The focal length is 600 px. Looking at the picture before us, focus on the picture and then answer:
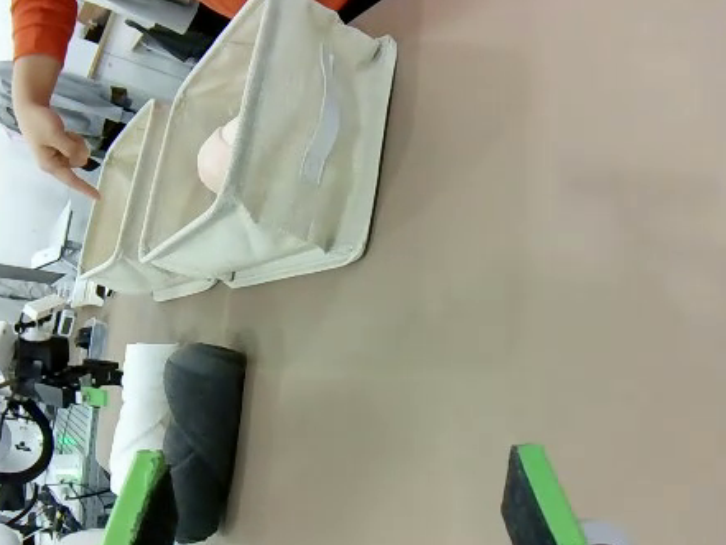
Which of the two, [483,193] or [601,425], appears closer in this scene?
[601,425]

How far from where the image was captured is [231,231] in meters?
0.465

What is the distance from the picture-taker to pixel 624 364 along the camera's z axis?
11.08 inches

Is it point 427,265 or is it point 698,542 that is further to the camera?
point 427,265

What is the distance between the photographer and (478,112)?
1.362ft

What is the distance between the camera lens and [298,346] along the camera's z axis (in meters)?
0.538

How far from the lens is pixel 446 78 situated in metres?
0.455

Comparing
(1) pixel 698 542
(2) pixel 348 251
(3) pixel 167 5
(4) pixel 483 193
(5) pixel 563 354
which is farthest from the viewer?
(3) pixel 167 5

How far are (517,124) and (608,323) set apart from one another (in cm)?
15.3

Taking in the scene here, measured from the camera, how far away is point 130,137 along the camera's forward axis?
0.852 metres

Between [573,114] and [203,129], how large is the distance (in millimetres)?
480

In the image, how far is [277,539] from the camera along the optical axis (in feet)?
1.623

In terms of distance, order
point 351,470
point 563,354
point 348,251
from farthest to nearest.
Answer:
point 348,251
point 351,470
point 563,354

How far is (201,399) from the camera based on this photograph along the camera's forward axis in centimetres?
57.3

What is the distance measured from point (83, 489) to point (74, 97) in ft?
5.617

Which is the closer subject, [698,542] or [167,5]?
[698,542]

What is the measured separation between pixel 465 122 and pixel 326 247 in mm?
150

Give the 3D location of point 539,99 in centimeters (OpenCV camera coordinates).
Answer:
(11.5, -11.4, 37.0)

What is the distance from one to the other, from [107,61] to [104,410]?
345.6 centimetres

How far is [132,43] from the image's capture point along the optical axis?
12.732ft

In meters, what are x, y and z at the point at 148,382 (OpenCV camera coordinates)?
(-0.274, 0.139, 0.722)

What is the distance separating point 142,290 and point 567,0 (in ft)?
2.241

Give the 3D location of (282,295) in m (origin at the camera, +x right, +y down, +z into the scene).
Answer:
(-0.080, 0.022, 0.588)
